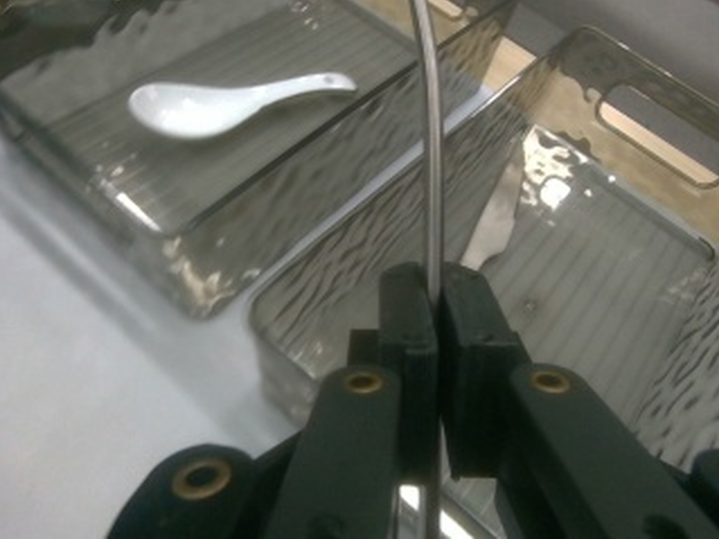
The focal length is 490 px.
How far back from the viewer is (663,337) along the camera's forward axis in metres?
0.265

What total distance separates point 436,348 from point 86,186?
0.522ft

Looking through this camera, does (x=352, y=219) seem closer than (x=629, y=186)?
Yes

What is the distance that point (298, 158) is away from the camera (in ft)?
0.651

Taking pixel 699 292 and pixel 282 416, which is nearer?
pixel 282 416

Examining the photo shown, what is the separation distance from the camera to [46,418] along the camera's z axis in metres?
0.203

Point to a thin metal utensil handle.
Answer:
(431,136)

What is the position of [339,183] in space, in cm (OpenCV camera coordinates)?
(-1.0, -4.3, 24.9)

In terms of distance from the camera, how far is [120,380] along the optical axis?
215 mm

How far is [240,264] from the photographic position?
0.219 metres

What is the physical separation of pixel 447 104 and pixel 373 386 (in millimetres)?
274

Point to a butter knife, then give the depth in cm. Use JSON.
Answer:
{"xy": [494, 228], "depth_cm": 28.0}

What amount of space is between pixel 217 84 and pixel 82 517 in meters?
0.240

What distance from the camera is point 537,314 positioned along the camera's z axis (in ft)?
0.851

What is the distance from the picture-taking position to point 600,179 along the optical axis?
318mm

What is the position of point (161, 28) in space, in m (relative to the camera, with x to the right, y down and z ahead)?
(-0.115, -0.140, 0.289)

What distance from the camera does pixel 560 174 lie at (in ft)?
1.027

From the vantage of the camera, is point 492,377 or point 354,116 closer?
point 492,377

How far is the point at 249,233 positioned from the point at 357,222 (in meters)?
0.048
